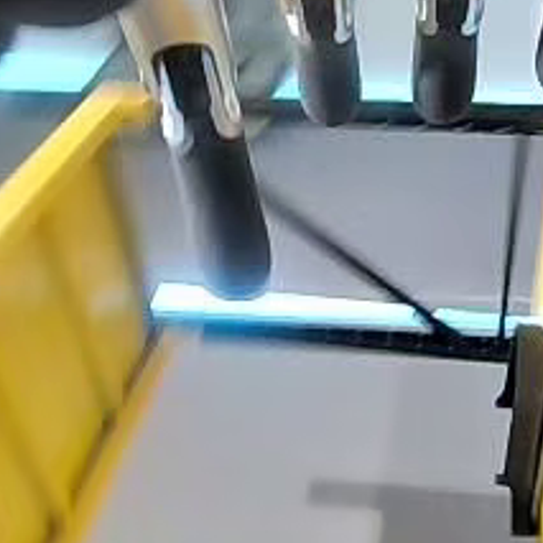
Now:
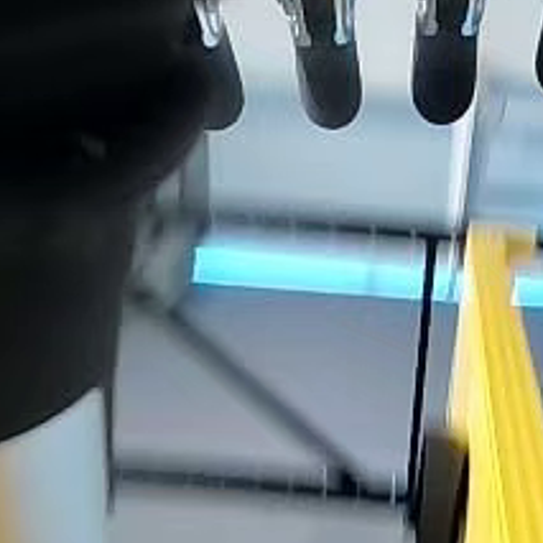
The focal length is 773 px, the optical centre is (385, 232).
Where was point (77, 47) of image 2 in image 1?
on the gripper
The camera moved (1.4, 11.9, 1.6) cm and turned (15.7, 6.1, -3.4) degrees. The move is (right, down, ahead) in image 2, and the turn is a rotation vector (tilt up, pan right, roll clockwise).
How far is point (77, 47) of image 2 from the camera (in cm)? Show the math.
In image 1: it moves with the camera, so can't triangulate
Depth ≈ 5.6 cm
